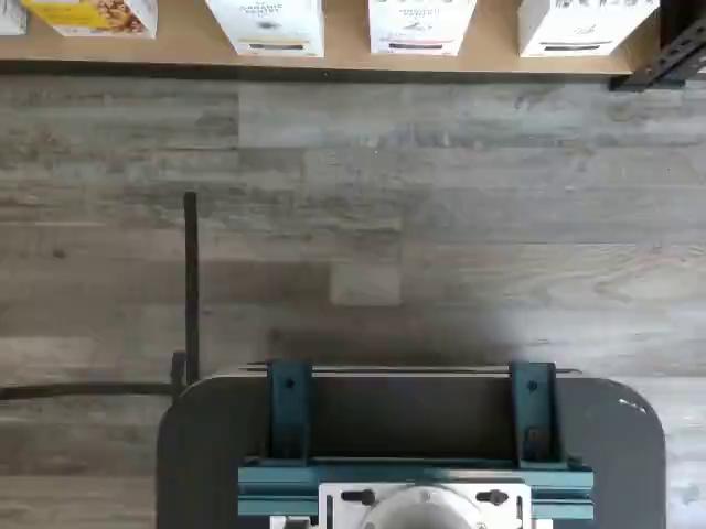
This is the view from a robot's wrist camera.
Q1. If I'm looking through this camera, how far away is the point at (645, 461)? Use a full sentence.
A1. The estimated depth of the point at (645, 461) from the camera is 656 mm.

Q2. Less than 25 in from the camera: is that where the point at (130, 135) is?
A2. No.

